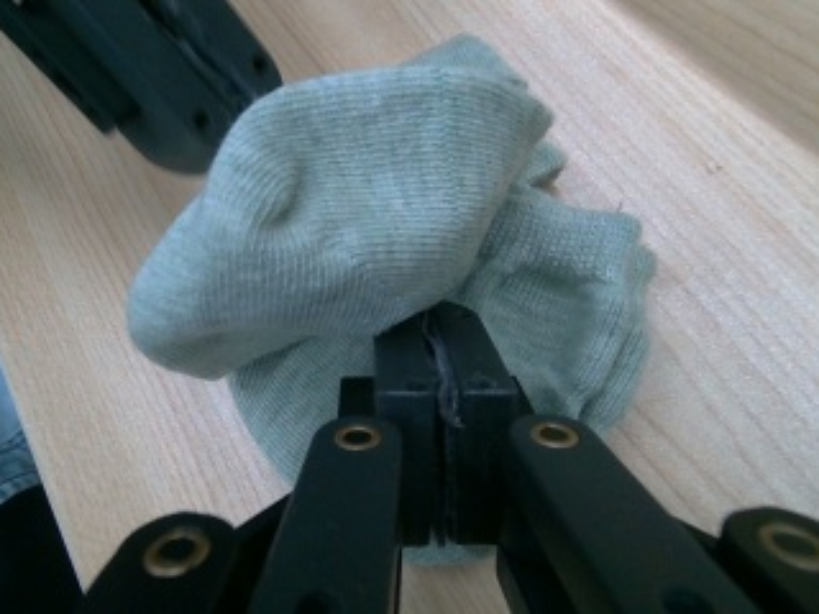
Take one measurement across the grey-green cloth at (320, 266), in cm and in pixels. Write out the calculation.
Actual size ≈ 8.1 cm
Endpoints: (132, 298), (627, 216)
Apparent size = √((627 - 132)² + (298 - 216)²) = 502 px
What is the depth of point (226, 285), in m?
0.071
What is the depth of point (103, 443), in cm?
12.6
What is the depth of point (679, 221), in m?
0.112
